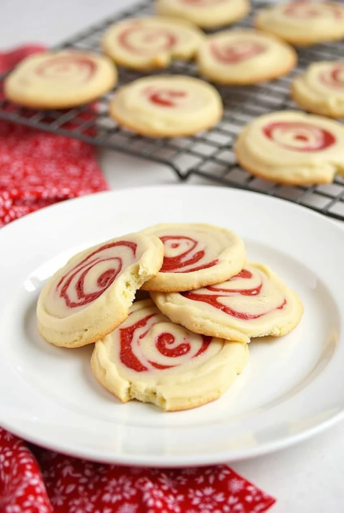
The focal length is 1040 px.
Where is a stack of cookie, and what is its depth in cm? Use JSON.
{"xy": [174, 316], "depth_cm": 51.5}
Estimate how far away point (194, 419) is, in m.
0.481
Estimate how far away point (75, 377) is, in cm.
51.1
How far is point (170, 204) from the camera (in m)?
0.631
